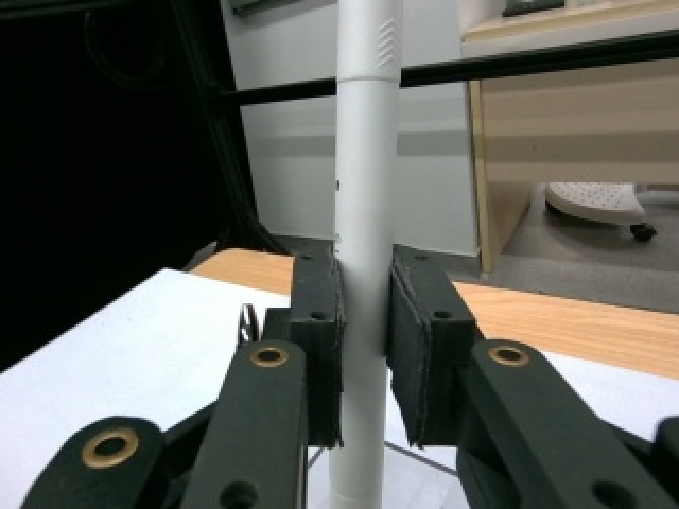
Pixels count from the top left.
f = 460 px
Estimate the distance between the camera and point (x=474, y=240).
(A) 722 cm (B) 330 cm (C) 69 cm (D) 151 cm
D
How far off is point (x=654, y=372) from whoever took this picture?
(A) 123 cm (B) 62 cm (C) 16 cm (D) 32 cm
D
Which one is closer up, point (x=599, y=202) or point (x=571, y=359)?
(A) point (x=599, y=202) (B) point (x=571, y=359)
B
Find how much deeper point (x=440, y=187) is than point (x=597, y=327) in this image.
(A) 62 cm (B) 109 cm
B
What depth does the camera see point (x=270, y=213) at?
(A) 320 cm (B) 60 cm (C) 183 cm (D) 105 cm
C
